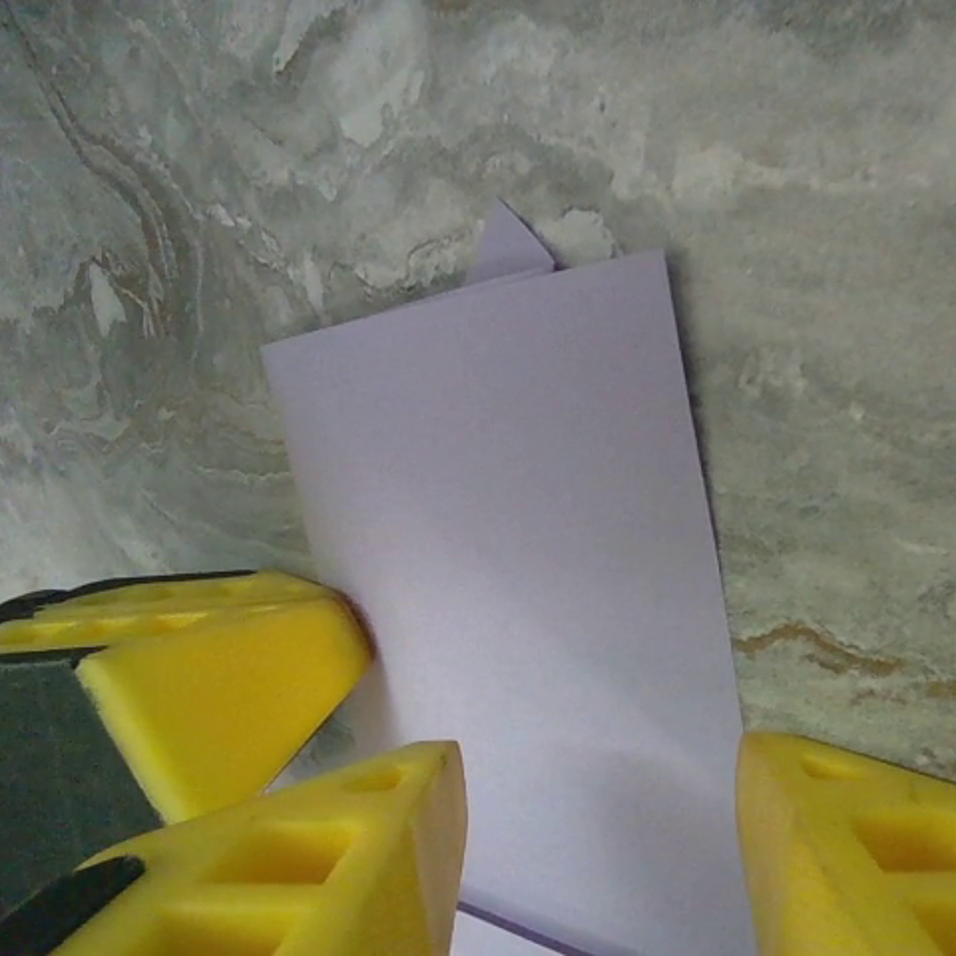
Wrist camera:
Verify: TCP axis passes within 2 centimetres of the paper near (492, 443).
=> No.
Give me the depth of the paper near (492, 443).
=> Approx. 10.9 centimetres.
